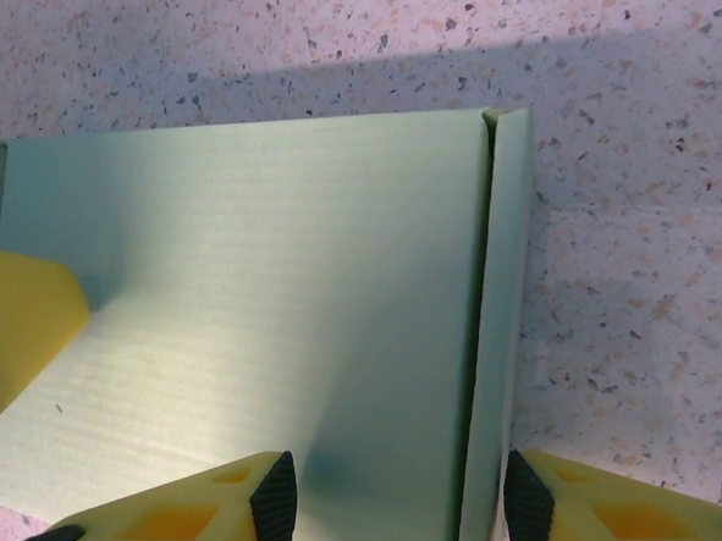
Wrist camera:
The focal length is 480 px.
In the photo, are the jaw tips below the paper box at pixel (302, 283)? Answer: yes
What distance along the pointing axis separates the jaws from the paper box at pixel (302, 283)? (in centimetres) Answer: around 2.3 centimeters
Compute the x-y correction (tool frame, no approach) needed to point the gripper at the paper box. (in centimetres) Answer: 2.0 centimeters left, 3.1 centimeters up
